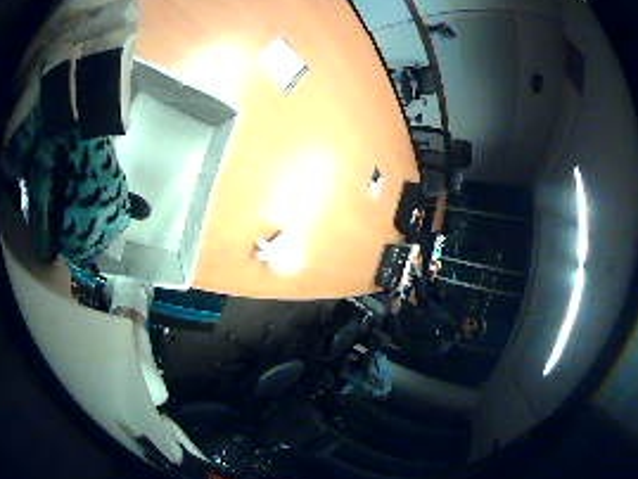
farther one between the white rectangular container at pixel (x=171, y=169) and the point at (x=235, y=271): The point at (x=235, y=271).
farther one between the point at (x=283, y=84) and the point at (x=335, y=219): The point at (x=335, y=219).
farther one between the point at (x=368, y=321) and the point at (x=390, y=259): The point at (x=368, y=321).
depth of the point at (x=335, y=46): 45.0 centimeters.
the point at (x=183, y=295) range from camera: 45.7 centimeters.
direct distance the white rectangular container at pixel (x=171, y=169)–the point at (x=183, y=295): 36.8 centimeters.
